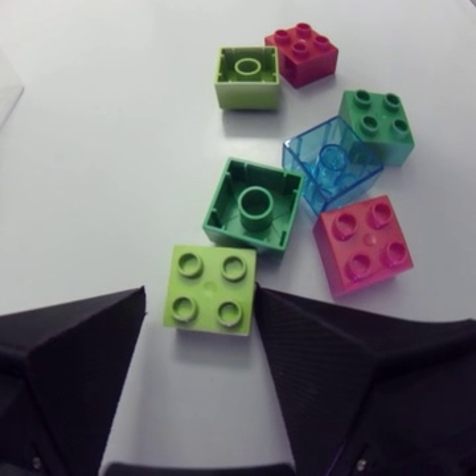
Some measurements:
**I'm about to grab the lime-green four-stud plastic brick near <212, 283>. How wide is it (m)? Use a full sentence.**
Edge to edge, the lime-green four-stud plastic brick near <212, 283> spans 0.030 meters.

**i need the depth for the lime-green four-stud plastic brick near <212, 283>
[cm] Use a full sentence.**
The camera is separated from the lime-green four-stud plastic brick near <212, 283> by 10.3 centimeters.

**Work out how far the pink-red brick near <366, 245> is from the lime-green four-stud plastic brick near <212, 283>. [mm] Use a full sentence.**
The vector from the pink-red brick near <366, 245> to the lime-green four-stud plastic brick near <212, 283> has a length of 60 millimeters.

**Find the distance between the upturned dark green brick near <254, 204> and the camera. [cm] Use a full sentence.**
From the viewpoint of this photo, the upturned dark green brick near <254, 204> is 11.9 centimeters away.

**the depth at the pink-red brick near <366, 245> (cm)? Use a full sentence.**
From the viewpoint of this photo, the pink-red brick near <366, 245> is 9.9 centimeters away.

